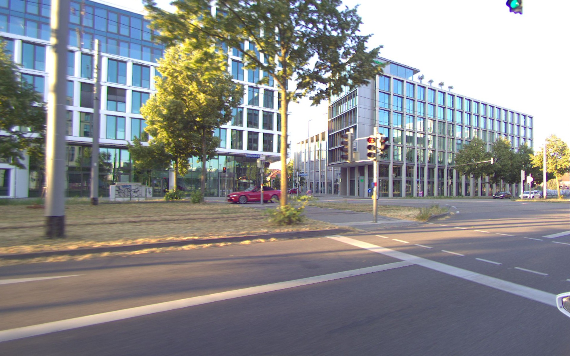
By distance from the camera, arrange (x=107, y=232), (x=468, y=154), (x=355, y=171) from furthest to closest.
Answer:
1. (x=355, y=171)
2. (x=468, y=154)
3. (x=107, y=232)

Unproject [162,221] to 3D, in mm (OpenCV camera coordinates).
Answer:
(-4155, 1319, 9714)

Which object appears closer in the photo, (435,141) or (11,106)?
(11,106)

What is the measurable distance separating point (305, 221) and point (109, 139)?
1404 inches

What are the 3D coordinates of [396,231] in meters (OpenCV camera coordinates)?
(3.31, 1.50, 8.84)

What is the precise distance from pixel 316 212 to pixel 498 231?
649 centimetres

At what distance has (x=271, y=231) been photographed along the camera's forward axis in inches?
299

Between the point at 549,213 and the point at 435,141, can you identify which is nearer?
the point at 549,213

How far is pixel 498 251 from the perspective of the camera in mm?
6492

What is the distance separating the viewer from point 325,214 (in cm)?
1225

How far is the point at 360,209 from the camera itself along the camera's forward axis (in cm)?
1491

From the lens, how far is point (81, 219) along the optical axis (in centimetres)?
972

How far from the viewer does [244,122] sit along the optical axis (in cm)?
4509

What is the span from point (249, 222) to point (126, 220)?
168 inches

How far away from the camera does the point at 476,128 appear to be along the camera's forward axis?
78461 mm

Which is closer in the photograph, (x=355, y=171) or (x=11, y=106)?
(x=11, y=106)

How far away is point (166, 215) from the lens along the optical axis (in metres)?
11.0

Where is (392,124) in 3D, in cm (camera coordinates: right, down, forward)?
(2246, -1131, 6218)

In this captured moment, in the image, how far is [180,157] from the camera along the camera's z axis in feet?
94.0

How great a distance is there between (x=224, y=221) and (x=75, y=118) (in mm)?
35045

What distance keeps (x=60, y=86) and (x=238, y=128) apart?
39.1 m

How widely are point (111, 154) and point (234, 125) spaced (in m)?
16.9

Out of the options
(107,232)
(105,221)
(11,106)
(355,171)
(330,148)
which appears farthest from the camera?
(330,148)
